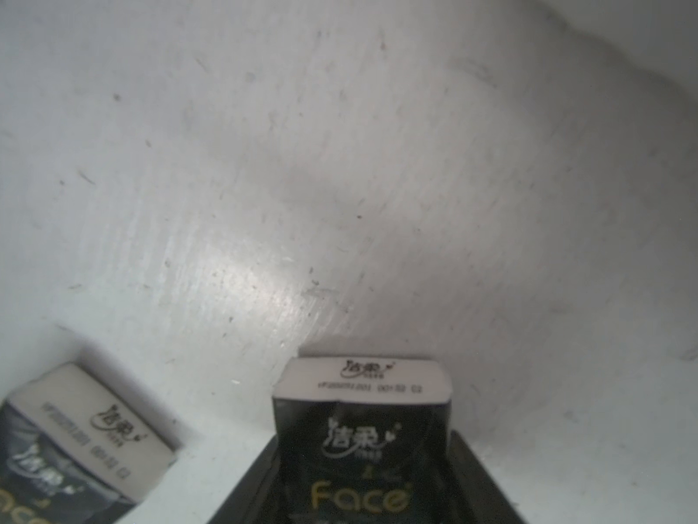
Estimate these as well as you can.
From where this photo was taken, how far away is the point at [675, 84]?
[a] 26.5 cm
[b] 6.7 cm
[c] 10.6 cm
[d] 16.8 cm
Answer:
b
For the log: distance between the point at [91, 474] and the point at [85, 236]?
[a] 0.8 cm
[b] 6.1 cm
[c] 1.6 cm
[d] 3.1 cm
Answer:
b
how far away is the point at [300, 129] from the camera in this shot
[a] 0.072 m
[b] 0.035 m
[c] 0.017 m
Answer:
a
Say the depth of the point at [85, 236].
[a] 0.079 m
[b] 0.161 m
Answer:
a
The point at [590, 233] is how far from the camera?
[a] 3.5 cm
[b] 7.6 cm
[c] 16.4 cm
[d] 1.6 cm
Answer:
b
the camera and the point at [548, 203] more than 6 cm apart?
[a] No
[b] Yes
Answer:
b
